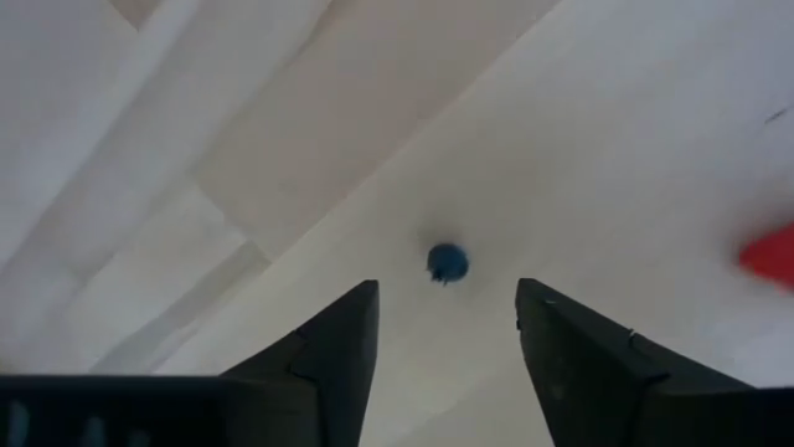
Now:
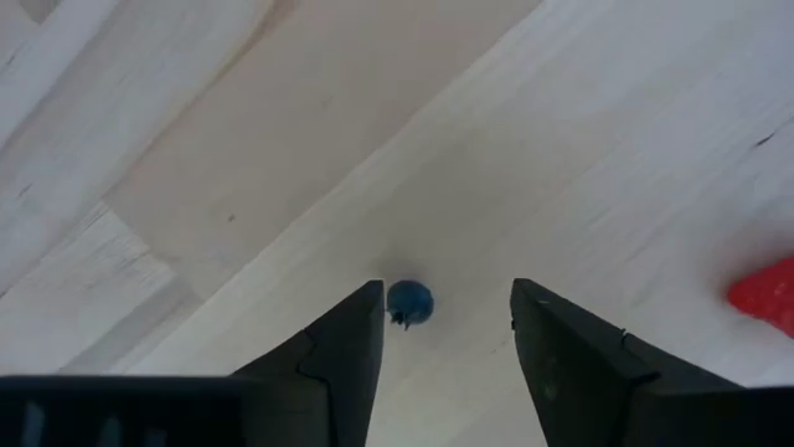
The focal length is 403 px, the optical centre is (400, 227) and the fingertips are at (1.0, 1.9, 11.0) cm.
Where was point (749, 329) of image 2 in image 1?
[760, 290]
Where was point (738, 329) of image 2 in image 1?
[749, 290]
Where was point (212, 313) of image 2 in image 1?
[278, 273]
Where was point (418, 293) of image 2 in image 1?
[455, 255]
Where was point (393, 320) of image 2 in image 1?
[432, 278]
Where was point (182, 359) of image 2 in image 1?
[253, 312]
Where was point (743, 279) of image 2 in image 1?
[752, 245]
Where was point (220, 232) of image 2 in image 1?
[284, 202]
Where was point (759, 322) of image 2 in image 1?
[769, 282]
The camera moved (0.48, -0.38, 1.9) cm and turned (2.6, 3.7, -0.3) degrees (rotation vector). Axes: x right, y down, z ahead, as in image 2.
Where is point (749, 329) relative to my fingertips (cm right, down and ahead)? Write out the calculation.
Match in image 1: (760, 290)
Lens distortion: small
Without the rotation = (760, 290) rotated by (-2.6, -3.7, 0.3) degrees = (718, 307)
Disparity in x = 718 - 749 = -31 px
Pixels from centre = 718 - 400 = 318 px
Depth = (focal length × move right - pixels from centre × move ahead) / disparity = (403 × 0.48 - 318 × 1.9) / (-31) = (193.44 - 604.2) / (-31) = -410.76 / (-31) = 13.3 cm
Right of the camera ≈ 11.7 cm
Down from the camera ≈ 3.4 cm
Offset = (right, down, depth) - fingertips = (11.7, 3.4, 13.3) - (1.0, 1.9, 11.0) = (10.7, 1.5, 2.3) cm
Would the fingertips close on that exact spot? no
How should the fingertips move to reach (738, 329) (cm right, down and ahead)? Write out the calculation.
Match in image 1: (749, 290)
Lens distortion: small
Without the rotation = (749, 290) rotated by (-2.6, -3.7, 0.3) degrees = (708, 307)
Disparity in x = 708 - 738 = -30 px
Pixels from centre = 708 - 400 = 308 px
Depth = (focal length × move right - pixels from centre × move ahead) / disparity = (403 × 0.48 - 308 × 1.9) / (-30) = (193.44 - 585.2) / (-30) = -391.76 / (-30) = 13.1 cm
Right of the camera ≈ 11.2 cm
Down from the camera ≈ 3.4 cm
Offset = (right, down, depth) - fingertips = (11.2, 3.4, 13.1) - (1.0, 1.9, 11.0) = (10.2, 1.5, 2.1) cm
Would the fingertips close on that exact spot? no
